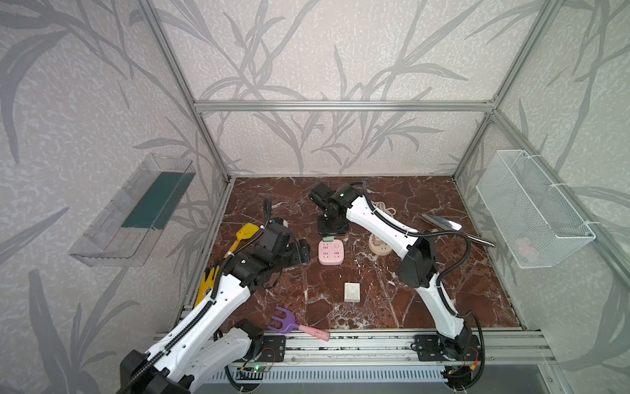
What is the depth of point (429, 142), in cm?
114.3
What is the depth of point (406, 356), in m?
0.74
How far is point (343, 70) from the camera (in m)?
0.89
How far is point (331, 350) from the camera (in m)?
0.76
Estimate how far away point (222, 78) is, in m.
0.90
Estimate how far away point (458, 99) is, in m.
0.97
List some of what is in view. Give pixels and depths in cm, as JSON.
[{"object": "aluminium frame", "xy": [499, 347], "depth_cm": 76.9}, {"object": "white USB charger plug", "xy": [351, 291], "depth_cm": 84.4}, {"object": "purple pink garden fork", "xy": [289, 325], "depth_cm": 78.0}, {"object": "aluminium base rail", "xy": [501, 349], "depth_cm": 76.7}]
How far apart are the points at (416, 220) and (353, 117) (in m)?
0.53
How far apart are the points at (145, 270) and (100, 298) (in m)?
0.15
